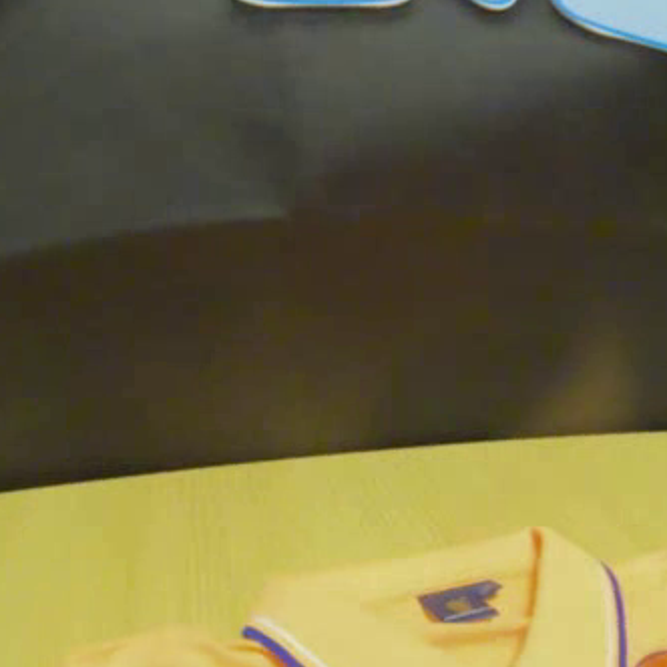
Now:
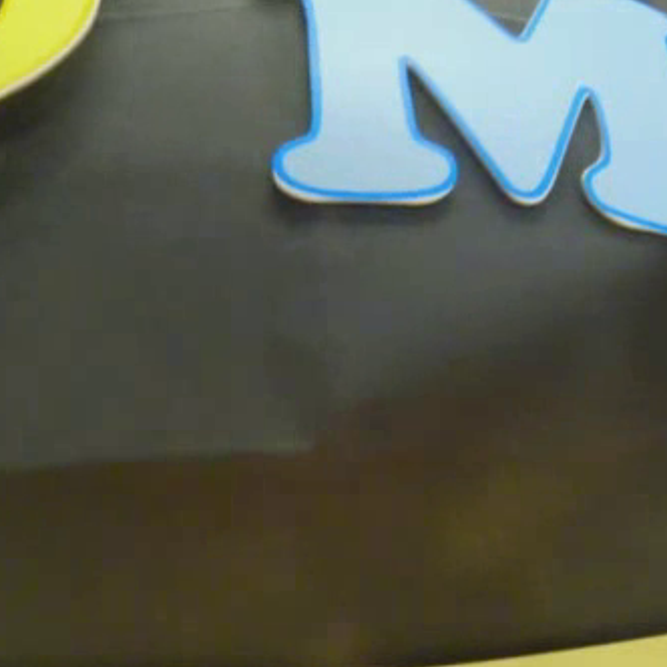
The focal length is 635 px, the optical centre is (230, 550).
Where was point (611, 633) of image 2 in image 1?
[623, 427]
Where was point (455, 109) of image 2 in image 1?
out of view
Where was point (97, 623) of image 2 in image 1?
[86, 415]
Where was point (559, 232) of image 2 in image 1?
[531, 35]
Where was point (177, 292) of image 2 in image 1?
[142, 86]
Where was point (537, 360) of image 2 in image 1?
[519, 141]
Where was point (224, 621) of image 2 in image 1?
[215, 403]
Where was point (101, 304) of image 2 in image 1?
[66, 105]
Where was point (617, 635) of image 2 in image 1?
[629, 430]
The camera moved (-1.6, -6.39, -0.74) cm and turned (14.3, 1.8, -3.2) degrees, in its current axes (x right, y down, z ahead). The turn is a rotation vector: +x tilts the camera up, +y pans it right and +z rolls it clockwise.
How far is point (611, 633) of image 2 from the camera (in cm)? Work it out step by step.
Match in image 1: (623, 427)
Lens distortion: too large to triangulate
Estimated depth ≈ 46.9 cm
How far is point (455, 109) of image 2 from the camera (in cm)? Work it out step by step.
Match in image 1: out of view, so can't triangulate
Estimated depth ≈ 32.5 cm
